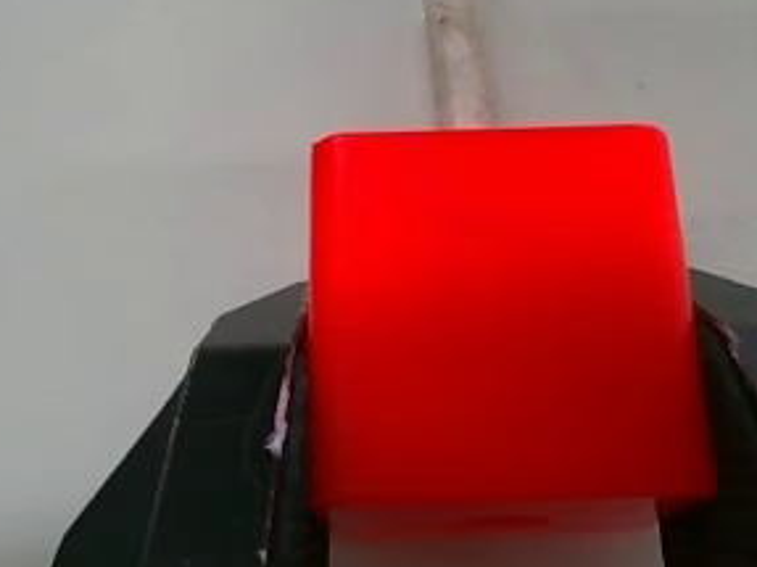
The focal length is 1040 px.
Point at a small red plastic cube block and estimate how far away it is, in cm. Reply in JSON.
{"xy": [505, 381], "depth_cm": 7.5}
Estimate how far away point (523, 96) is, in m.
0.112
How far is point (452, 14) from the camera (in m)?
0.110
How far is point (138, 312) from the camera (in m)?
0.104
